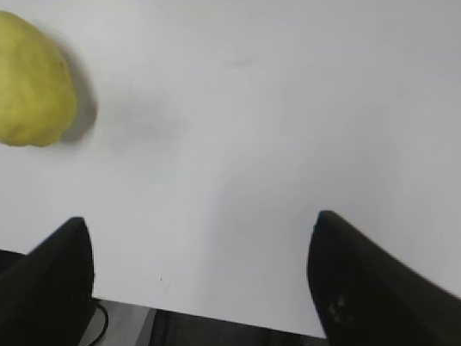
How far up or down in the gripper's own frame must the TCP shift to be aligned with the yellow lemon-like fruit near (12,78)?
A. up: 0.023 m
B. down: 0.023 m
A
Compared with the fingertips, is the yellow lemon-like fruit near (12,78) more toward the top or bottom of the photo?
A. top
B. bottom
A
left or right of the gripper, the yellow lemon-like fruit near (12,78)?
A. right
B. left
B
